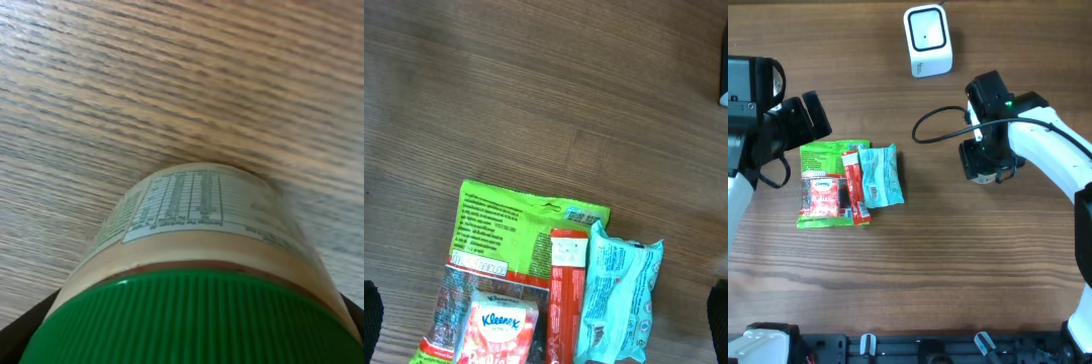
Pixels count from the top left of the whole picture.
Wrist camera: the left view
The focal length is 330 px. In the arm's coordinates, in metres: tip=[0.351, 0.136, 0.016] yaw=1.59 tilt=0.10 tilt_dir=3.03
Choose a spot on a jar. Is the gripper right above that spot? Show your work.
Jar: at (202, 273)
Where the gripper would land: (198, 251)
Offset right in the picture ≈ 0.001 m
Offset up in the picture ≈ 0.030 m, after correcting for the viewing angle (in raw pixels, the point is below the landing spot)
Picture right, in the arm's axes = (cos(yaw), sin(yaw)) = (cos(1.59), sin(1.59)) = (-0.019, 1.000)
Picture up, in the arm's axes = (-sin(yaw), cos(yaw)) = (-1.000, -0.019)
Move = offset right × picture right + offset up × picture up = 0.001 × (-0.019, 1.000) + 0.030 × (-1.000, -0.019) = (-0.030, 0.000) m
New position = tip + move = (0.351, 0.136) + (-0.030, 0.000) = (0.321, 0.136) m
Length of the move = √((-0.030)² + 0.000²) = 0.030 m
Lined up (within 0.02 m)? 0.030 ≥ 0.02, so no
